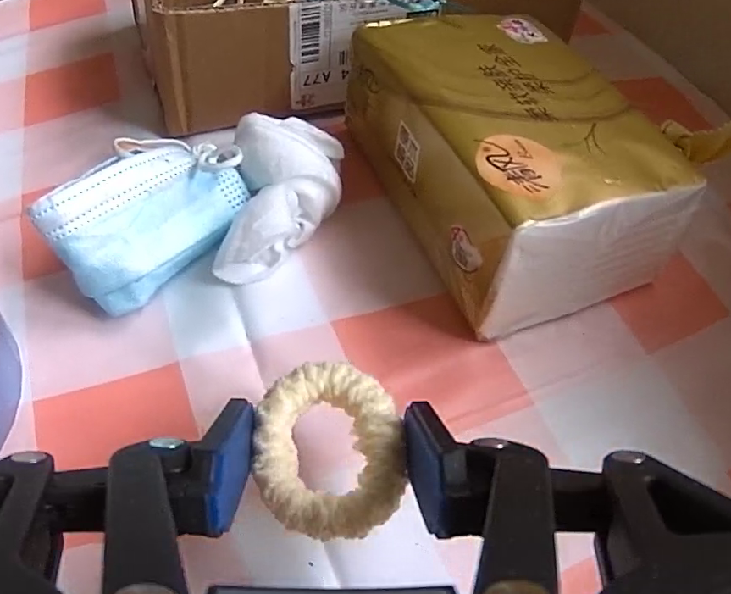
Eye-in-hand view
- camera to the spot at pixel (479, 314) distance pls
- 21.6cm
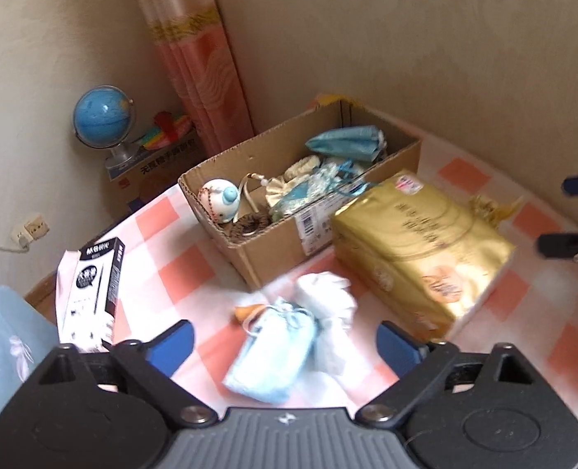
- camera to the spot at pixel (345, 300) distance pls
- 22.9cm
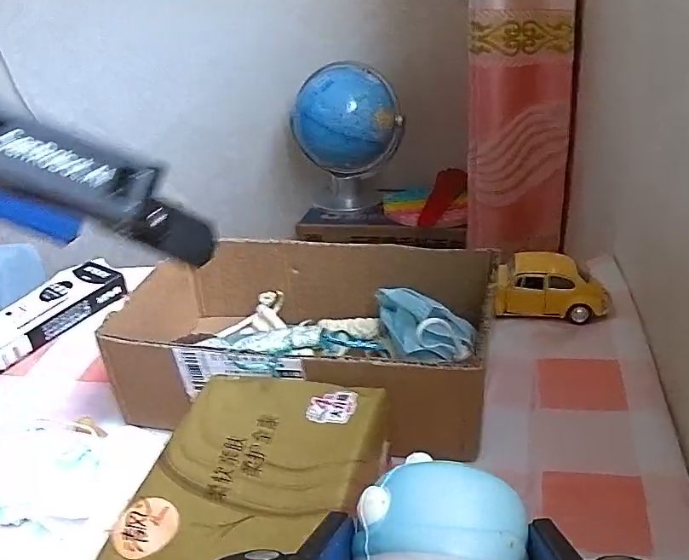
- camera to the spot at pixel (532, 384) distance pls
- 38.5cm
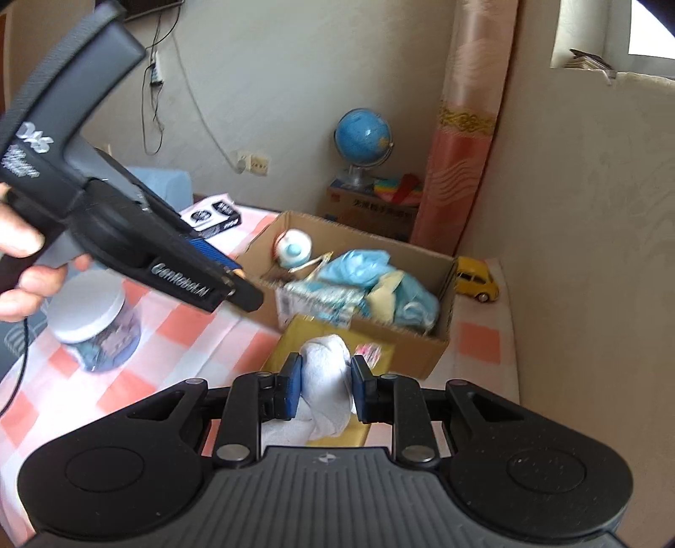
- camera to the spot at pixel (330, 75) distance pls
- 101.0cm
